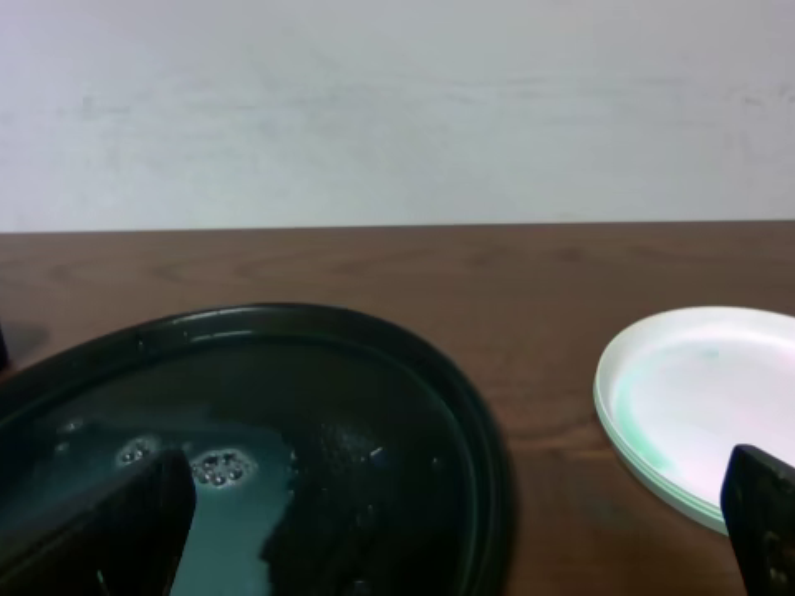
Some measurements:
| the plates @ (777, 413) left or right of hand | Right. |
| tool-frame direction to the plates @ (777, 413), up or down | Down. |
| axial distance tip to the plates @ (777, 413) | 19.7 cm. |
